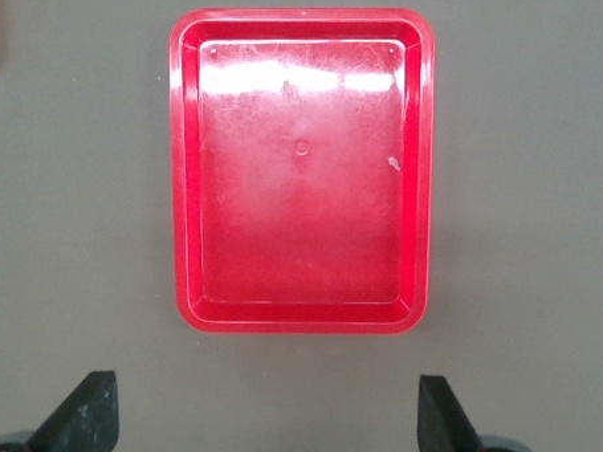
Need depth of the red tray at (304,212) from the camera. -> 56 centimetres
Say the depth of the surface at (127,362). -> 59 centimetres
Of the surface at (453,428) and the surface at (188,339), which is a longer way from the camera? -> the surface at (188,339)
How long would a straight line from the surface at (324,151) to the red tray at (304,212) be? -> 7 centimetres
